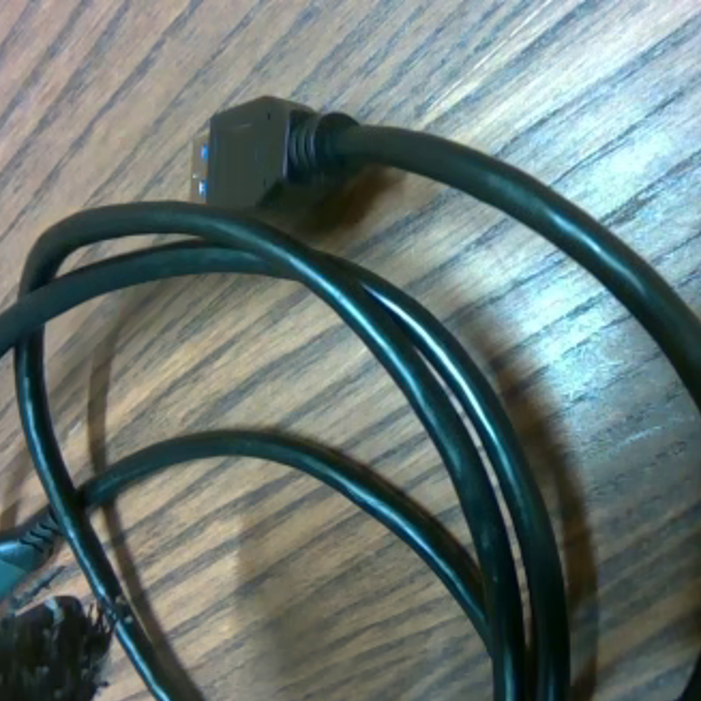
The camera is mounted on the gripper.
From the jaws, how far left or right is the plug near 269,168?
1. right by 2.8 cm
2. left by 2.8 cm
2. left by 2.8 cm
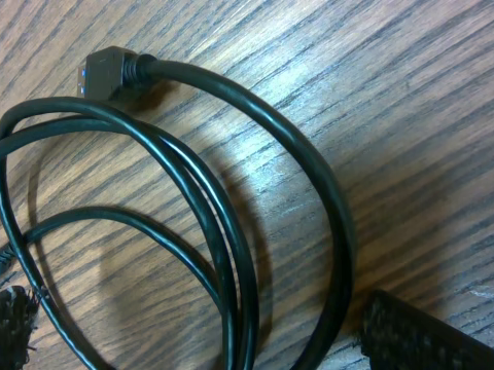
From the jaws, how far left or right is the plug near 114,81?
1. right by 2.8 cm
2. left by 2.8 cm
2. left by 2.8 cm
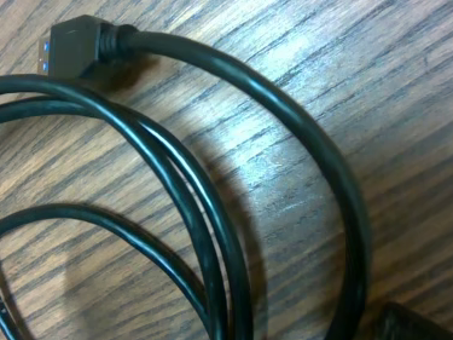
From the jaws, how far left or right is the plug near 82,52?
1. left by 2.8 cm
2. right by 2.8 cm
1. left by 2.8 cm
